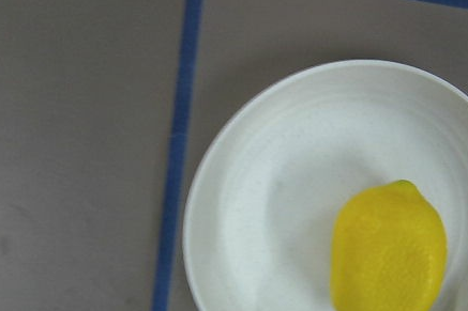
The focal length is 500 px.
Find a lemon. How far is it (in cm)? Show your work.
Location: (389, 250)
Endpoints: (332, 260), (444, 266)
Size in pixels = sqrt((444 - 332)^2 + (266 - 260)^2) = 112 px
Physical size ≈ 5.9 cm
Depth = focal length * physical size / size in pixels = 500 * 5.9 / 112 = 26.3 cm
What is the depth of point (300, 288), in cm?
31.1
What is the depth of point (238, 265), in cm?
30.2
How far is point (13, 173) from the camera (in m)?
0.288
